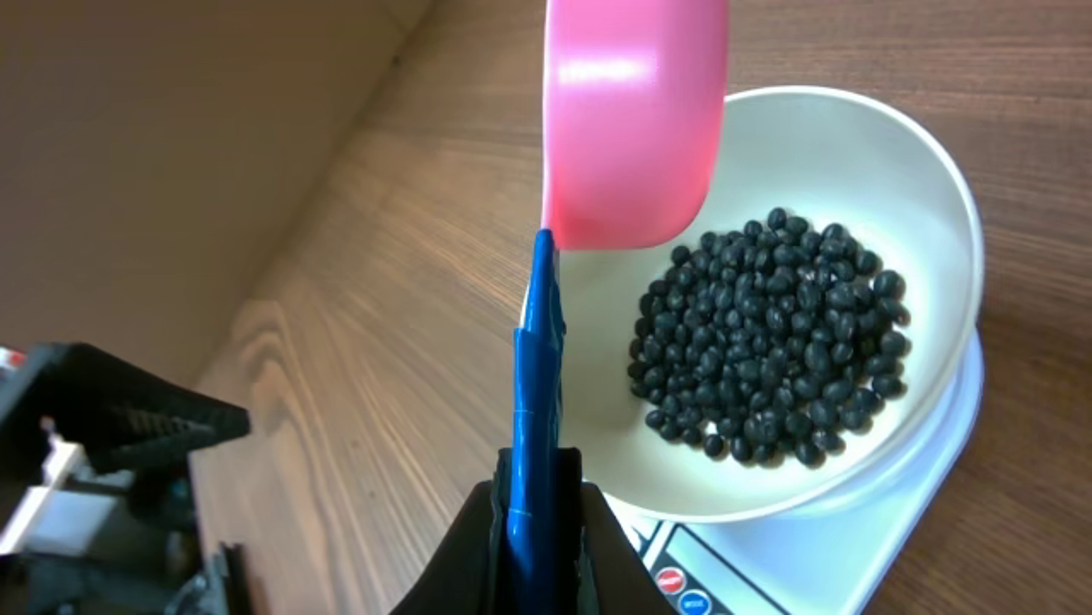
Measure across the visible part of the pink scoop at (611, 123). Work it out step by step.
Actual size ≈ 3.6 cm
Edge pixels: (544, 123), (718, 125)
Size in pixels = √((718 − 544)² + (125 − 123)²) = 174 px
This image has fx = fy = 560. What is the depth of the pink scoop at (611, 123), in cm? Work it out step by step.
Distance from the camera = focal length × actual size ÷ size in pixels = 560 × 3.6 ÷ 174 = 11.6 cm
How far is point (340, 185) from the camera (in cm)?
77.8
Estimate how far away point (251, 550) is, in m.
0.539
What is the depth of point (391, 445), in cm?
45.5
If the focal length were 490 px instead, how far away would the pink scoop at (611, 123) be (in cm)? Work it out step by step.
Distance from the camera = focal length × actual size ÷ size in pixels = 490 × 3.6 ÷ 174 = 10.1 cm
